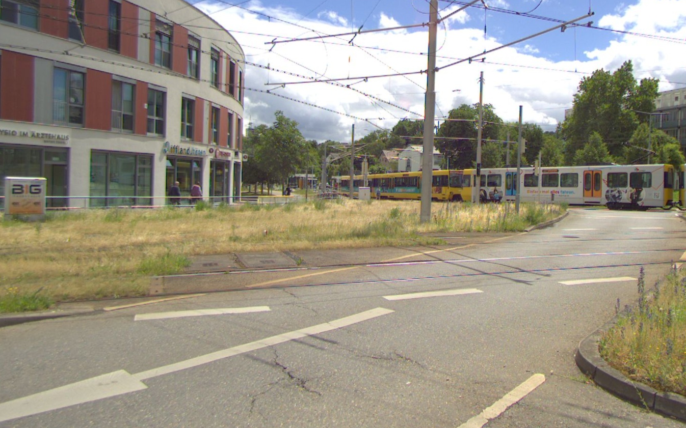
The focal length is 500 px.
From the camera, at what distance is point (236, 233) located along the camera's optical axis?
509 inches

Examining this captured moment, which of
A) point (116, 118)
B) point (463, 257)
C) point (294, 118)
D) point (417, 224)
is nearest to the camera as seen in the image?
point (463, 257)

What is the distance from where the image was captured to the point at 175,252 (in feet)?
30.3

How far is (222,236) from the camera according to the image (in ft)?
41.7

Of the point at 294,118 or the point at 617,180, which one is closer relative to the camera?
the point at 617,180

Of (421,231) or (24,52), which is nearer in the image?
(421,231)

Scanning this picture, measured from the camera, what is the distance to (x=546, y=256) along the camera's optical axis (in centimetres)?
986

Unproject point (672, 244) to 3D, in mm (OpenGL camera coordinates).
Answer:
(8145, -731, -11951)

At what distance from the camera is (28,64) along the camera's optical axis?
76.9ft

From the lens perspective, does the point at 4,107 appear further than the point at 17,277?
Yes

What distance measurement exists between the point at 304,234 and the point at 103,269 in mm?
5590

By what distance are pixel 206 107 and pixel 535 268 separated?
31193mm

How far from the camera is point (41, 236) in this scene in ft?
40.1

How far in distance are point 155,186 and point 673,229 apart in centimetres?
2660

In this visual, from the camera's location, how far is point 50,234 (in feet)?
41.3

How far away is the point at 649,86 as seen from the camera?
72383 millimetres

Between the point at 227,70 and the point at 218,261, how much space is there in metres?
33.8

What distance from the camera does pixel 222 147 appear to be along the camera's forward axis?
3926cm

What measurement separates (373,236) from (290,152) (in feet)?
110

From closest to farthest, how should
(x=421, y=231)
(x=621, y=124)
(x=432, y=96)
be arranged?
(x=421, y=231) < (x=432, y=96) < (x=621, y=124)

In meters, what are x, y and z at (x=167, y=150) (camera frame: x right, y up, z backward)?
(-10.72, 3.80, -31.49)

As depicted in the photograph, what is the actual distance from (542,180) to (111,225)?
36956 mm

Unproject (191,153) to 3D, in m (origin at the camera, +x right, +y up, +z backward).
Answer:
(-10.12, 3.93, -34.29)
